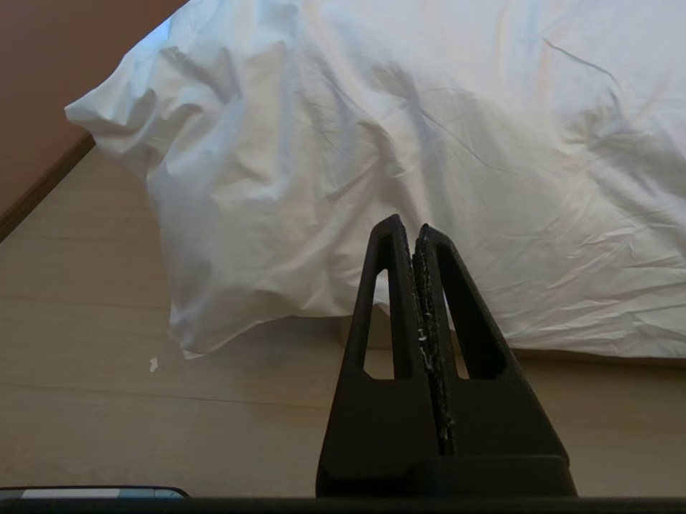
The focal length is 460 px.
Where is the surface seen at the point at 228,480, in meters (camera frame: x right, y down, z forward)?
(-0.181, 0.355, 0.752)

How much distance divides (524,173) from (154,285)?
0.858 m

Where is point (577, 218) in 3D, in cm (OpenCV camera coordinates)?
(25.5, -4.2, 48.7)

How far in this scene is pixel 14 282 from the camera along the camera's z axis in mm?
1098

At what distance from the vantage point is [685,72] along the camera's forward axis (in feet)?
1.515

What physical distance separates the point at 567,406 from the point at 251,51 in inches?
29.42

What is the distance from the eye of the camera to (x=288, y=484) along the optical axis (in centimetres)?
73.9

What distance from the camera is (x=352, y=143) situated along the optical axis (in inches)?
20.04

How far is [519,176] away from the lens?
48.0 cm

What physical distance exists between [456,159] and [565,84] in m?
0.141

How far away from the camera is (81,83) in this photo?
1.437 metres

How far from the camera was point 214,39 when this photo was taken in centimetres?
52.1

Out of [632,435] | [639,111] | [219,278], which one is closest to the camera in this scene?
[639,111]

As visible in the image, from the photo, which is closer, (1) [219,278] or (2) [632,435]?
(1) [219,278]

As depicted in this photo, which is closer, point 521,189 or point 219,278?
point 521,189

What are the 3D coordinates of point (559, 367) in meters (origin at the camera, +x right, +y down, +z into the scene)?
(0.409, 0.208, 0.843)

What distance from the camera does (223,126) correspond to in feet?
1.761

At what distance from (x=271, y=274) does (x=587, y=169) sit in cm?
38.0

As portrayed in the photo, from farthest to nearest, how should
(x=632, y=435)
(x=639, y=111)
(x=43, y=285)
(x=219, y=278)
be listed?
1. (x=43, y=285)
2. (x=632, y=435)
3. (x=219, y=278)
4. (x=639, y=111)

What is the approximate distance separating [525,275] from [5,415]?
906mm

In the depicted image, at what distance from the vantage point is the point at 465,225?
516 millimetres

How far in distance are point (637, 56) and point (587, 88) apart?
69mm

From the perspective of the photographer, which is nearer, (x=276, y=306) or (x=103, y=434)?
(x=276, y=306)
